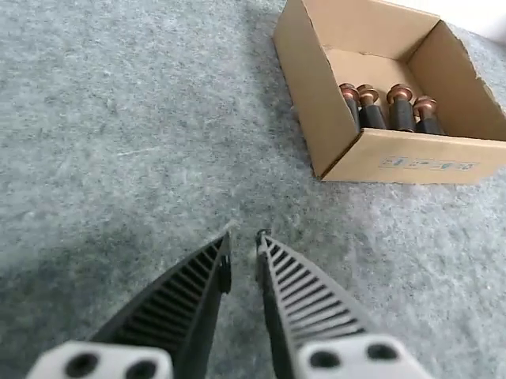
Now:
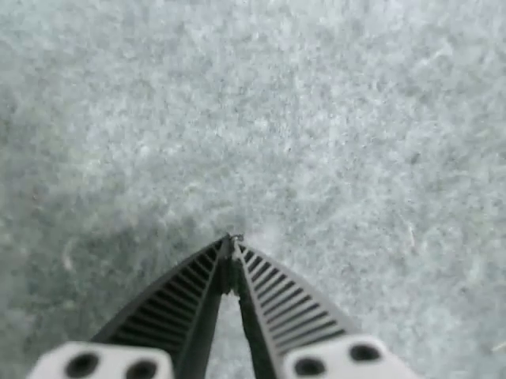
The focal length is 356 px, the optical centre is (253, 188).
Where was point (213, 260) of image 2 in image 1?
on the gripper
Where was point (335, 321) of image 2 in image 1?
on the gripper
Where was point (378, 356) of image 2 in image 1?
on the gripper
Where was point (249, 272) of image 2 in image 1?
on the gripper
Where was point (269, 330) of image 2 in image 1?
on the gripper
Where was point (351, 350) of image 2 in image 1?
on the gripper
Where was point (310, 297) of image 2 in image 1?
on the gripper
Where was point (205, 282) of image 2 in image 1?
on the gripper
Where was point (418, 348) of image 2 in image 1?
out of view
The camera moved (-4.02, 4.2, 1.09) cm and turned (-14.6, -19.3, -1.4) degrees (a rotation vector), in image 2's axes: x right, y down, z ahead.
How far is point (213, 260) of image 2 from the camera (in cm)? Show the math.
Match in image 1: it moves with the camera, so can't triangulate
Depth by eye ≈ 11.8 cm
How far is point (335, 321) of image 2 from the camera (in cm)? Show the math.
Match in image 1: it moves with the camera, so can't triangulate
Depth by eye ≈ 8.5 cm
